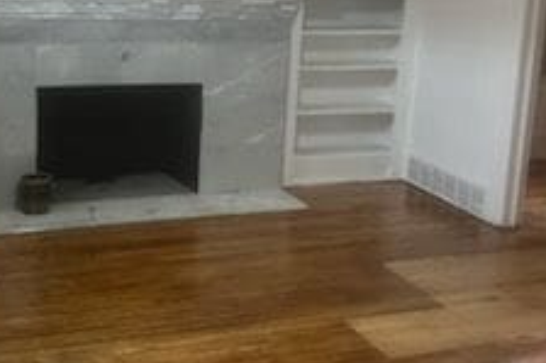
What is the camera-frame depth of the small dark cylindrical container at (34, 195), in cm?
461.7
